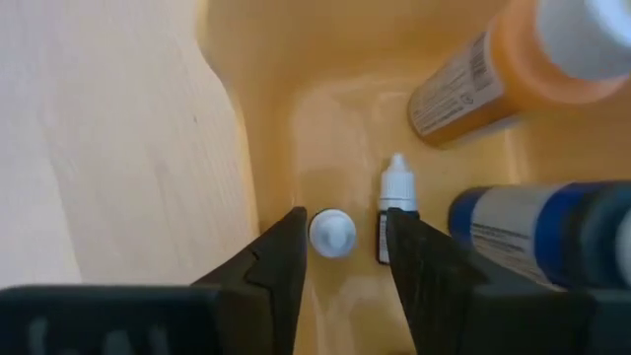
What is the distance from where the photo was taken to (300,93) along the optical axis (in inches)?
5.96

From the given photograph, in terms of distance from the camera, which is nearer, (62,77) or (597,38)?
(597,38)

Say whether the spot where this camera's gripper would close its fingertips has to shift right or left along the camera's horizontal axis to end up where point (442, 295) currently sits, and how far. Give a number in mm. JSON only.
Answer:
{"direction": "right", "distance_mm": 17}

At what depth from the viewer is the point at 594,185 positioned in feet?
0.285

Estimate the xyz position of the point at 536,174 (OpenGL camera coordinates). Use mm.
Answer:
(105, 1, -149)

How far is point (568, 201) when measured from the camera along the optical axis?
8.9 cm

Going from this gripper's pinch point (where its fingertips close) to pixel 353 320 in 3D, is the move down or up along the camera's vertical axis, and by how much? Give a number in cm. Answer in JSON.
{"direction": "down", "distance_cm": 4.9}

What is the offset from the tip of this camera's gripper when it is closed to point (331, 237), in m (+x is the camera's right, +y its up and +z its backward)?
(-0.003, -0.006, -0.021)

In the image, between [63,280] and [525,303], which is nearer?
[525,303]

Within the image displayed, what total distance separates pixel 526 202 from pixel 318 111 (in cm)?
9.3

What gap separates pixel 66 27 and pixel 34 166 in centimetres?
7.0

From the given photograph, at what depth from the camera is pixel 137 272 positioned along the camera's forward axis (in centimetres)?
14.9

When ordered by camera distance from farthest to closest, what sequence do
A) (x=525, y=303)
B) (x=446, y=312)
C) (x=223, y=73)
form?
(x=223, y=73) > (x=446, y=312) > (x=525, y=303)

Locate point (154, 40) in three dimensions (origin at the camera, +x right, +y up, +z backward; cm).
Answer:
(-7.9, 6.7, -15.7)

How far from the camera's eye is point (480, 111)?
102 mm

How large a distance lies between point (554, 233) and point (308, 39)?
0.336ft

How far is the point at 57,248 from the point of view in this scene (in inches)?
5.87

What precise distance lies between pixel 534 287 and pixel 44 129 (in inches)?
7.88

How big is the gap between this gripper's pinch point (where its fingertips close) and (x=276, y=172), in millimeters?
44

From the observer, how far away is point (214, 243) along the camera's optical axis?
15.1 cm

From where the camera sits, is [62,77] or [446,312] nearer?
[446,312]

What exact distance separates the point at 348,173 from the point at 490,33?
8.2cm

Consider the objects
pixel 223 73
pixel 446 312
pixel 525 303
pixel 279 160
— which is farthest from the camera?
pixel 279 160

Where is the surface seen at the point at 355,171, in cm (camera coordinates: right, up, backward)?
(2.0, 0.2, -15.3)

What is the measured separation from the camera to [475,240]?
0.421 feet

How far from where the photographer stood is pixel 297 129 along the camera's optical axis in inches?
6.04

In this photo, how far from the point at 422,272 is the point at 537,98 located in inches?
2.17
